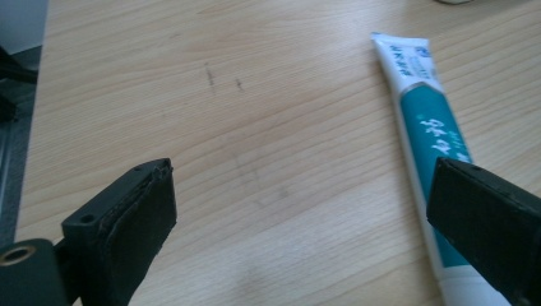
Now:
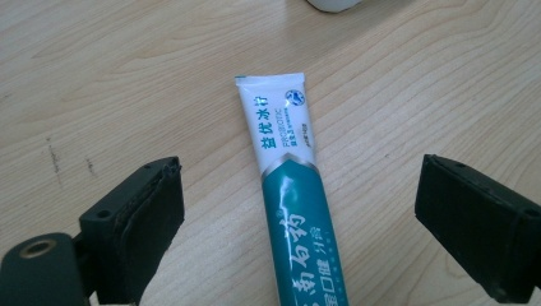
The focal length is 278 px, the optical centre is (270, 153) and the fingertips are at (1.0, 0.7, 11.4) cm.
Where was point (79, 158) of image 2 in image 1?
[230, 78]
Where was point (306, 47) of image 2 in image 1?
[428, 25]
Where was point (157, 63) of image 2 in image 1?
[297, 24]
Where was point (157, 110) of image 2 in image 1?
[297, 54]
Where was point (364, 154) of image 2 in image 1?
[485, 102]
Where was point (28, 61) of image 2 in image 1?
[194, 15]
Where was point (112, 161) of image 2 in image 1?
[258, 82]
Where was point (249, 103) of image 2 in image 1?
[385, 49]
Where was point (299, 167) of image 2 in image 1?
[432, 92]
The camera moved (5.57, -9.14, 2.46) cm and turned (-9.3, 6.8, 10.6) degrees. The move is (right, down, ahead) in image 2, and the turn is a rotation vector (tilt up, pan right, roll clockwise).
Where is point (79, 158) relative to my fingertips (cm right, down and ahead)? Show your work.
Match in image 1: (230, 78)
Lens distortion: small
With the camera's turn undone = (230, 78) rotated by (9.3, -6.8, -10.6) degrees = (173, 37)
Parallax in y = 37 − 158 = -121 px
Pixels from centre = 37 − 153 = -116 px
Depth = (focal length × move down − pixels from centre × move ahead) ÷ parallax = (278 × (-9.14) − (-116) × 2.46) ÷ (-121) = (-2540.92 − (-285.36)) ÷ (-121) = -2255.56 ÷ (-121) = 18.6 cm
Right of the camera ≈ -12.9 cm
Down from the camera ≈ 0.4 cm
Offset = (right, down, depth) − fingertips = (-12.9, 0.4, 18.6) − (1.0, 0.7, 11.4) = (-13.9, -0.3, 7.2) cm
Between the fingers? no
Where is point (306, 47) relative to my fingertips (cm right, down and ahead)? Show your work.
Match in image 1: (428, 25)
Lens distortion: small
With the camera's turn undone = (428, 25) rotated by (9.3, -6.8, -10.6) degrees = (369, -51)
Parallax in y = -51 − 47 = -98 px
Pixels from centre = -51 − 153 = -204 px
Depth = (focal length × move down − pixels from centre × move ahead) ÷ parallax = (278 × (-9.14) − (-204) × 2.46) ÷ (-98) = (-2540.92 − (-501.84)) ÷ (-98) = -2039.08 ÷ (-98) = 20.8 cm
Right of the camera = (x − centre x) × depth ÷ focal length = (306 − 270) × 20.8 ÷ 278 = 2.7 cm
Down from the camera = (y − centre y) × depth ÷ focal length = (47 − 153) × 20.8 ÷ 278 = -7.9 cm
Offset = (right, down, depth) − fingertips = (2.7, -7.9, 20.8) − (1.0, 0.7, 11.4) = (1.7, -8.6, 9.4) cm
Between the fingers? no
